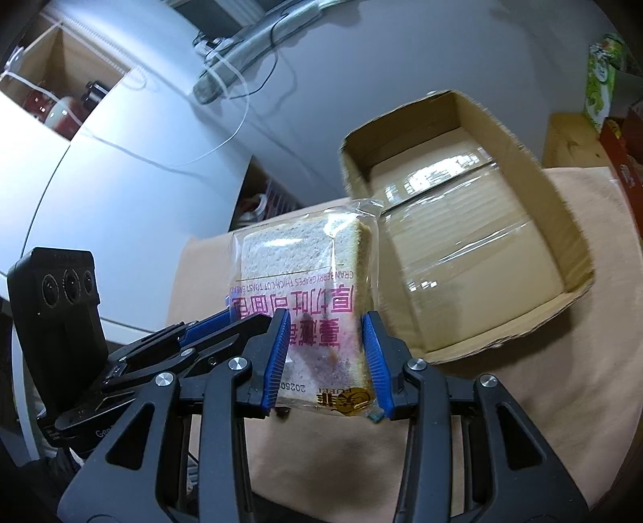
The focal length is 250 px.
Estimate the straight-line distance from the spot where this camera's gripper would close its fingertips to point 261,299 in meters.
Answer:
0.04

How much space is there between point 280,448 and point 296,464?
29 mm

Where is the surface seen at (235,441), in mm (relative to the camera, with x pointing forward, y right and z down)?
(45, -22, 46)

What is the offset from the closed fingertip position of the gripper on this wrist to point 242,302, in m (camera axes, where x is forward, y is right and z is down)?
(0.012, -0.049, -0.008)

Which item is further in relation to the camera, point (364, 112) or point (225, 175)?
point (225, 175)

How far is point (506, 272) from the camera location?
7.10 inches

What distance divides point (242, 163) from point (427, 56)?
24.74 inches

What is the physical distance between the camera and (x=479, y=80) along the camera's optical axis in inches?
15.54

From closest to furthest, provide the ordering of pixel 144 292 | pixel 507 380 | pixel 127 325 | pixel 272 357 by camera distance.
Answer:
1. pixel 272 357
2. pixel 507 380
3. pixel 127 325
4. pixel 144 292

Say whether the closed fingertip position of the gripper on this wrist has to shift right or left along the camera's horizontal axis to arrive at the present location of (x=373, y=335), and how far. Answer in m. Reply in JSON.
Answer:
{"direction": "right", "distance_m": 0.021}

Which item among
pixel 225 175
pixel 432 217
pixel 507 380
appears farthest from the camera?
pixel 225 175

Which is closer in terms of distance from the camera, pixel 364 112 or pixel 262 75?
pixel 262 75

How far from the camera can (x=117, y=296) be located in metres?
0.38

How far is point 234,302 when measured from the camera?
0.14 m

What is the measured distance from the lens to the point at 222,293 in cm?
38.5

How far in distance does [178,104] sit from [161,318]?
1.891 ft

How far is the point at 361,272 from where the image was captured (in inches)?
4.82

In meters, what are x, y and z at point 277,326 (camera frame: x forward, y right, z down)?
(0.104, -0.020, 0.032)

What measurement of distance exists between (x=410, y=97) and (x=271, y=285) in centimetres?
60.3

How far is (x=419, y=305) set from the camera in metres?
0.22

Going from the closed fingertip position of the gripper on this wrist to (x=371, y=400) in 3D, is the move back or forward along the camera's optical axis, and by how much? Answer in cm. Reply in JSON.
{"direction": "back", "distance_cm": 2.7}

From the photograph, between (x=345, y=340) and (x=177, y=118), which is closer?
(x=345, y=340)

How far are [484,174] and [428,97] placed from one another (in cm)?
11.1

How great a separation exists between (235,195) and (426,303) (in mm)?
657

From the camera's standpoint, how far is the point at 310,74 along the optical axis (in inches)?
19.05

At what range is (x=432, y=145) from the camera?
0.27 metres

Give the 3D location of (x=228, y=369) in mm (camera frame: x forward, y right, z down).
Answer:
(72, -31, 39)
